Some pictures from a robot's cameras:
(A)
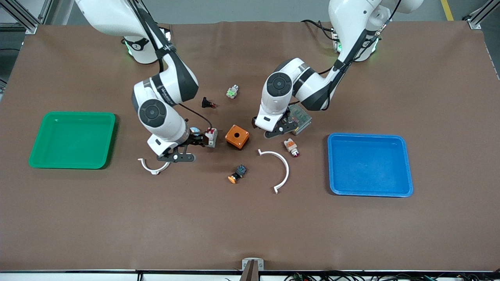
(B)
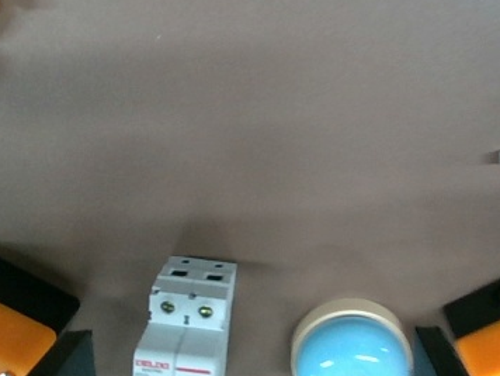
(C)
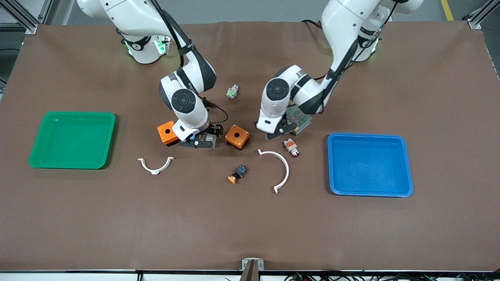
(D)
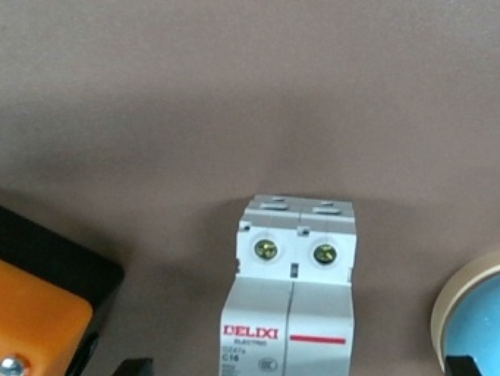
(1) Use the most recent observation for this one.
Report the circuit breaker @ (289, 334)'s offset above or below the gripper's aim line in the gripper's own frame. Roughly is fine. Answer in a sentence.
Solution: In tool coordinates, the vertical delta from the gripper's pointing axis to the circuit breaker @ (289, 334) is 17 mm up.
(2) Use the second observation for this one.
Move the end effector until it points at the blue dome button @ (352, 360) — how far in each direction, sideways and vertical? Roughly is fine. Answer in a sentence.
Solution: The end effector points straight at the blue dome button @ (352, 360) after shifting 42 mm to the right and 58 mm down.
